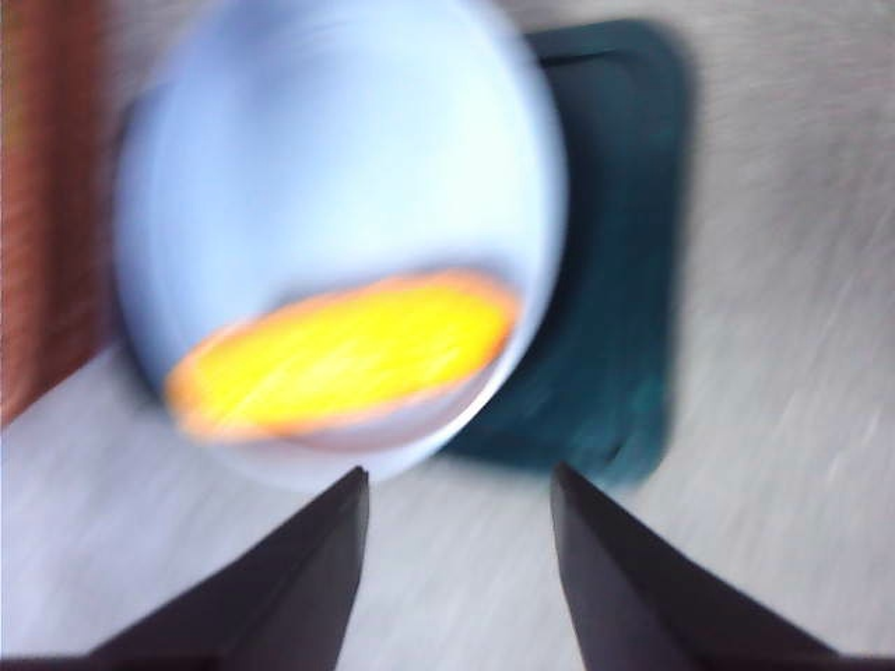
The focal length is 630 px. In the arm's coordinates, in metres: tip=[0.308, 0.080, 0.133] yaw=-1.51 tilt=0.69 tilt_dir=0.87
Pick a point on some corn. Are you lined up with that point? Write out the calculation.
Corn: pixel (343, 354)
Going straight down, the gripper lands at: (617, 445)
Gap right in the image ≈ -0.081 m
Gap up in the image ≈ 0.030 m
Image right, in the arm's axes = (cos(yaw), sin(yaw)) = (cos(-1.51), sin(-1.51)) = (0.061, -0.998)
Image up, in the arm's axes = (-sin(yaw), cos(yaw)) = (0.998, 0.061)
Move = gap right × image right + gap up × image up = -0.081 × (0.061, -0.998) + 0.030 × (0.998, 0.061) = (0.025, 0.083) m
Target = tip + move = (0.308, 0.080) + (0.025, 0.083) = (0.333, 0.163) m
Length of the move = √(0.025² + 0.083²) = 0.087 m
Lined up (within 0.02 m)? 0.087 ≥ 0.02, so no
